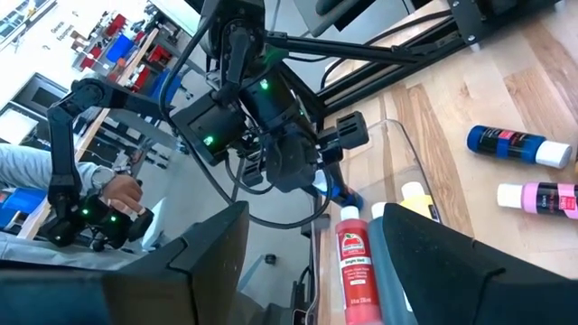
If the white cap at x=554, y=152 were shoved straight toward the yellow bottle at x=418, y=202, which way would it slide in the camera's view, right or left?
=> Left.
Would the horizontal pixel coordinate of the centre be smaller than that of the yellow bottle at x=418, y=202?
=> Yes.
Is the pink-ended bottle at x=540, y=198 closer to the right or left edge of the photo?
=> Right.
